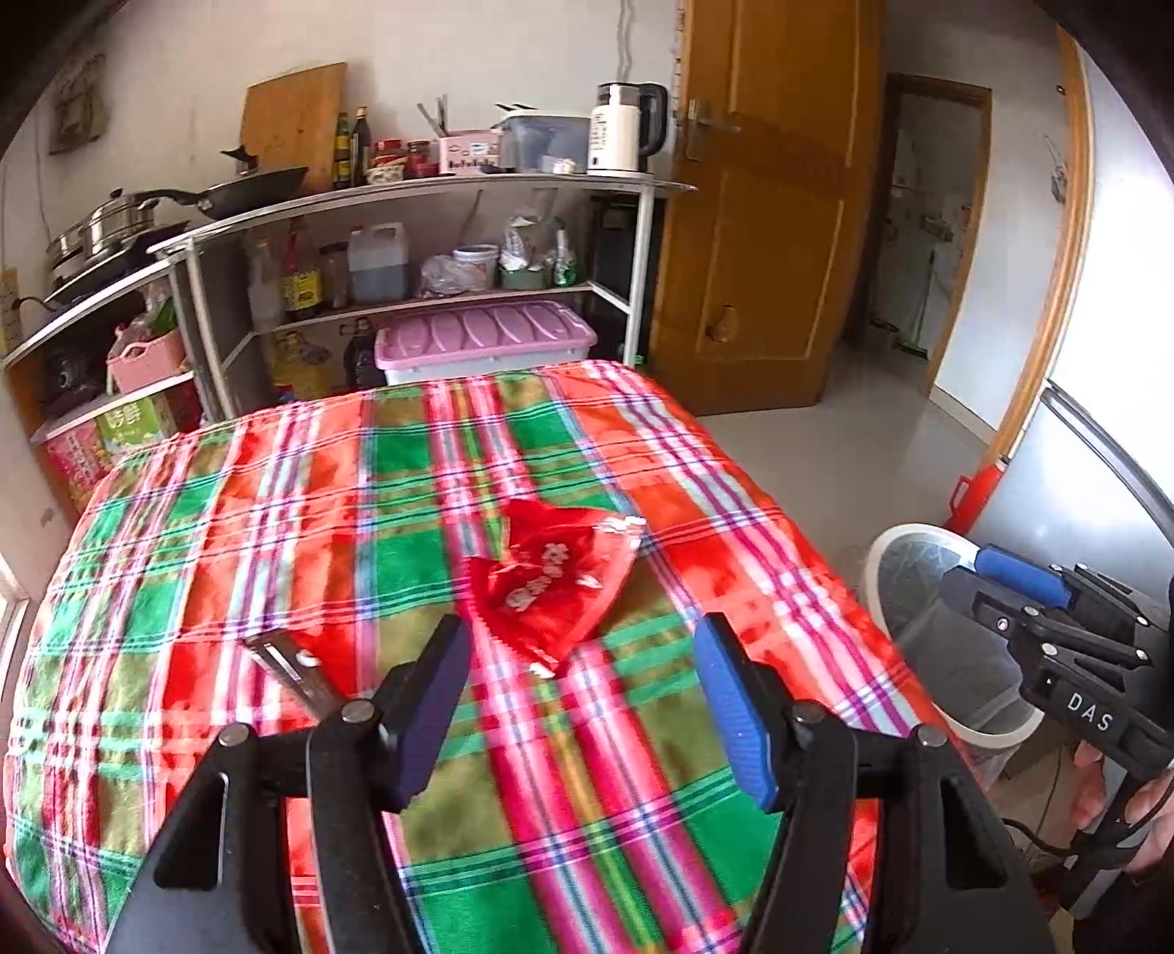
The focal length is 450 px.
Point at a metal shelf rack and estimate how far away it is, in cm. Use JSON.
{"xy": [412, 205], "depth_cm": 98.9}
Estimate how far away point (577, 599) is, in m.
0.23
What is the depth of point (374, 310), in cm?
100.8
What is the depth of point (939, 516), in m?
1.15
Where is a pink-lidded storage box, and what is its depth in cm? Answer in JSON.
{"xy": [485, 340], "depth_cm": 99.5}
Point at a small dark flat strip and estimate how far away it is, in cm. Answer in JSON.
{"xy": [287, 665], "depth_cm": 16.4}
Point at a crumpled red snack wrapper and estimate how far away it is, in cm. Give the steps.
Pixel: (558, 580)
Edge pixels: (500, 642), (591, 508)
Size in the image = √((591 - 500)² + (642 - 508)²) = 162 px
True size ≈ 8.3 cm
Distance from the camera = focal length · true size / size in the image = 450 · 8.3 / 162 = 23.1 cm
